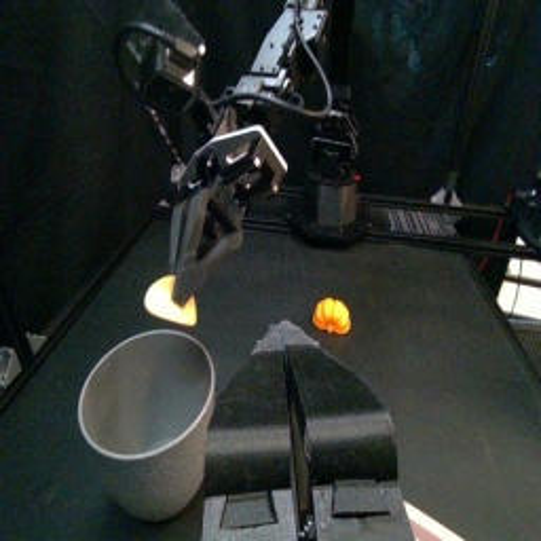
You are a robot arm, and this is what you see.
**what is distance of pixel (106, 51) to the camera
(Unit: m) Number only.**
0.722

